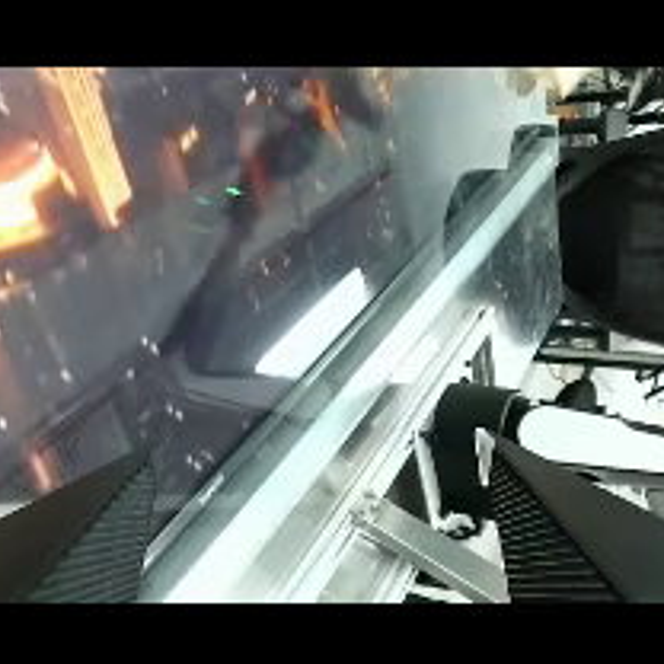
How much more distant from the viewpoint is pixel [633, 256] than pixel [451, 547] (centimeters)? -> 103.9 cm
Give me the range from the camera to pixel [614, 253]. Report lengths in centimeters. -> 165.9 cm
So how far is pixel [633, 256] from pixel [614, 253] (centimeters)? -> 4.0 cm
